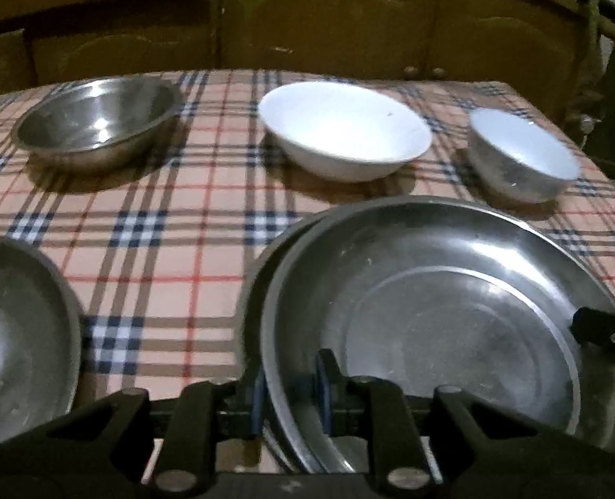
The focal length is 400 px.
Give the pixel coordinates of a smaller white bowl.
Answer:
(520,157)

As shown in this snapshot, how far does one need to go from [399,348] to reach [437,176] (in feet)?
0.759

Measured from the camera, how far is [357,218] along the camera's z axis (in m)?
0.220

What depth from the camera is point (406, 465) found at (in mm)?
63

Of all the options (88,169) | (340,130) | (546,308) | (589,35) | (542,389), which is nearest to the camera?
(542,389)

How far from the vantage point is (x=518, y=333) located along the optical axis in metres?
0.210

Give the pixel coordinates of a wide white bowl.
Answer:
(342, 128)

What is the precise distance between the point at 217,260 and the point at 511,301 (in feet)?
0.633

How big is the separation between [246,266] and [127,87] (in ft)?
0.819

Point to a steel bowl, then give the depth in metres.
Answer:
[94,123], 0.350 metres

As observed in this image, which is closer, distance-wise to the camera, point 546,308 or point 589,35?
point 546,308

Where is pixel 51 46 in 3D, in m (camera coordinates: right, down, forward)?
(-0.476, -0.393, 0.559)

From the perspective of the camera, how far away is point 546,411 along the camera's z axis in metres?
0.173

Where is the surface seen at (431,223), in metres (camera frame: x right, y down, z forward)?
(0.077, -0.017, 0.239)

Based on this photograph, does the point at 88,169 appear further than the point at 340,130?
No

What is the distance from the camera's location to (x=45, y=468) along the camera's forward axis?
0.168ft

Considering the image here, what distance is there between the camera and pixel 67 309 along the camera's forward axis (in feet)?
0.627

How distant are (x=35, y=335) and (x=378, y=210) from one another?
219 mm

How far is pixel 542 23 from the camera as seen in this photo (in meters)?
0.582

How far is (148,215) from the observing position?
28.4 cm
